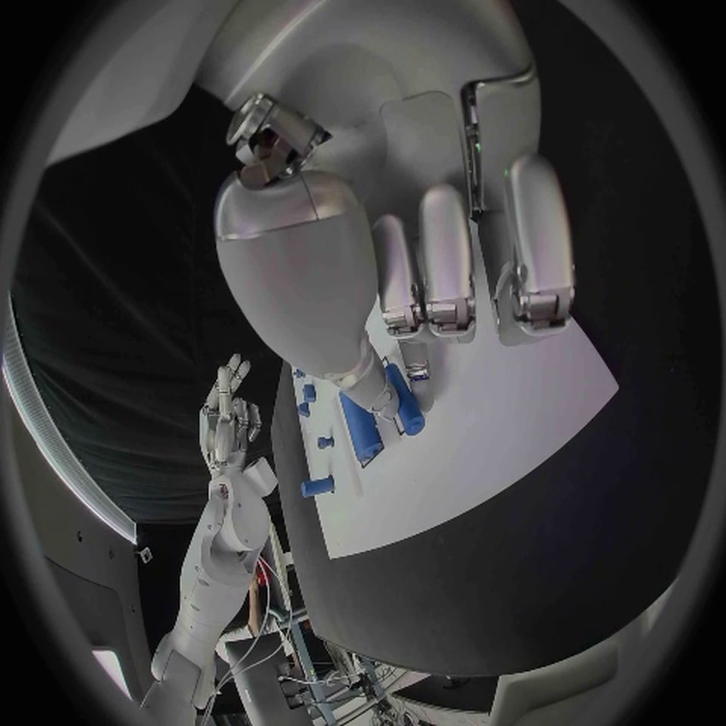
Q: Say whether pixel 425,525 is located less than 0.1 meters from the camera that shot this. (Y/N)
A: N
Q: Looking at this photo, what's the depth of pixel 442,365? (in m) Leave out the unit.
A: 0.159
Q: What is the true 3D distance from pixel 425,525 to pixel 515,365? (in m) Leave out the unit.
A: 0.135
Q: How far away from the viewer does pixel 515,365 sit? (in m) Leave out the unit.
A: 0.113
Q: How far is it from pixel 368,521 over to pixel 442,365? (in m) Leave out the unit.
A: 0.177
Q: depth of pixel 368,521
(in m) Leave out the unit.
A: 0.222
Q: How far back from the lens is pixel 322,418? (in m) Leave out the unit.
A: 0.324
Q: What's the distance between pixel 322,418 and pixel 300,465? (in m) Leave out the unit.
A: 0.180
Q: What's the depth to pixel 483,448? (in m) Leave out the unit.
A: 0.128
